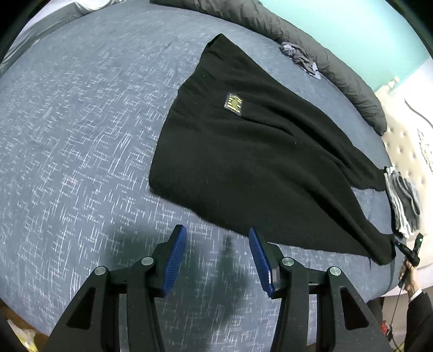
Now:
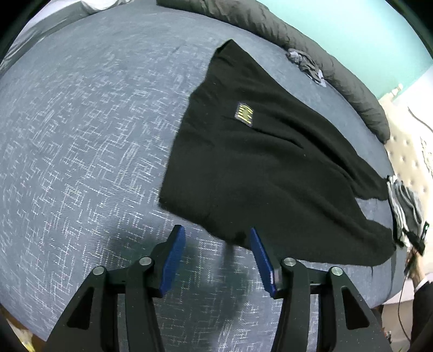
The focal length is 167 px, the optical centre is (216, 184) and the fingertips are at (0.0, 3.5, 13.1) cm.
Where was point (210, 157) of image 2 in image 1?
[199, 144]
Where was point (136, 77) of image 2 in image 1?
[129, 73]
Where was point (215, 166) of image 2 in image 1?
[204, 153]
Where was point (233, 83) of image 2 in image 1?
[223, 75]
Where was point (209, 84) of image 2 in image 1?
[198, 76]
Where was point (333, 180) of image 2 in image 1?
[326, 168]
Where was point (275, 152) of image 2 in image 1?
[265, 139]
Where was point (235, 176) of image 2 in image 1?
[224, 162]
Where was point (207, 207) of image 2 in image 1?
[197, 192]
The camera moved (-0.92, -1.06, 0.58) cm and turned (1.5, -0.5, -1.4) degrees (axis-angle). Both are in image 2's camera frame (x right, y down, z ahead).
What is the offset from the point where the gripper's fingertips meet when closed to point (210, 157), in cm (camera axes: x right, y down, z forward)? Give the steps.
Match in image 1: (199, 144)
Lens distortion: small
Without the rotation = (199, 144) rotated by (-1.5, 0.5, 1.4) degrees = (201, 148)
Parallax in x = 201 - 210 = -9 px, too small to triangulate
Estimated depth ≈ 17.4 cm
Right of the camera = (x - centre x) × depth / focal length = (210 - 216) × 17.4 / 167 = -0.6 cm
Down from the camera = (y - centre y) × depth / focal length = (157 - 184) × 17.4 / 167 = -2.8 cm
Offset = (right, down, depth) - fingertips = (-0.6, -2.8, 17.4) - (0.0, 3.5, 13.1) = (-0.6, -6.3, 4.3) cm
Would closing now pinch that exact spot? no
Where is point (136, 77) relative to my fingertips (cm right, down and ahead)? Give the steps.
Match in image 1: (129, 73)
Lens distortion: too large to triangulate
Estimated depth ≈ 18.2 cm
Right of the camera ≈ -11.5 cm
Down from the camera ≈ -15.4 cm
Offset = (right, down, depth) - fingertips = (-11.5, -15.4, 18.2) - (0.0, 3.5, 13.1) = (-11.5, -18.9, 5.1) cm
Would closing now pinch that exact spot? no
